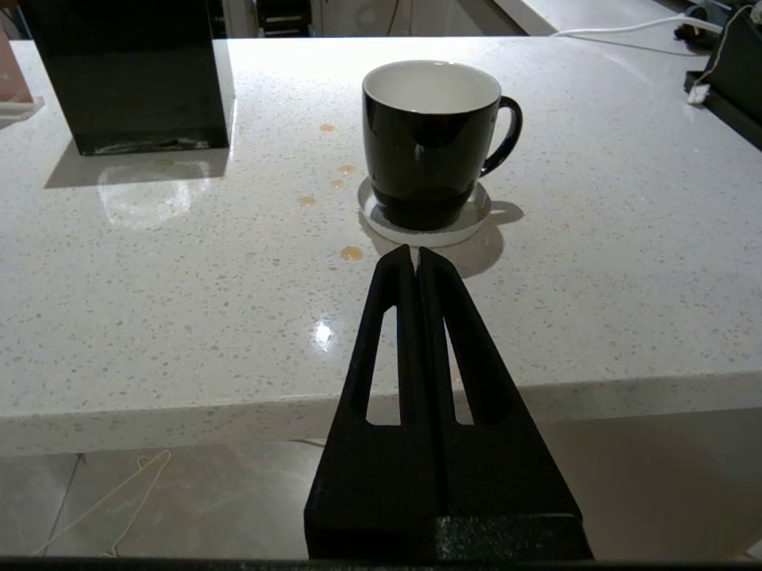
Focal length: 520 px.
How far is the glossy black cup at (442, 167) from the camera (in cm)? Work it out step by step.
Real span ~ 12.2 cm
Endpoints: (442, 62), (442, 227)
Span in pixels = 227 - 62 = 165 px
Distance = focal length * real span / span in pixels = 520 * 12.2 / 165 = 38.4 cm
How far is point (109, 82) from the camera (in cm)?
42.8
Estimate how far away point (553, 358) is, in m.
0.301
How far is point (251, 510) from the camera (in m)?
1.146
